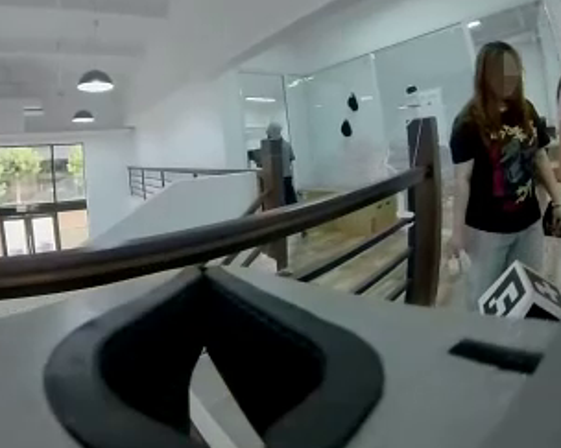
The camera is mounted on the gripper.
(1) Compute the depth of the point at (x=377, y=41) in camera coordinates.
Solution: ~3.29 metres.
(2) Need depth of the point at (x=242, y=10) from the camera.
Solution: ~2.26 metres.
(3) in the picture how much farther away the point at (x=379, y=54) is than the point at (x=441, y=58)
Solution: ~0.52 metres.
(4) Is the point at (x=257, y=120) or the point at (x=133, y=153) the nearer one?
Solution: The point at (x=257, y=120).
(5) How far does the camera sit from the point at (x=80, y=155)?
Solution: ~5.26 metres.
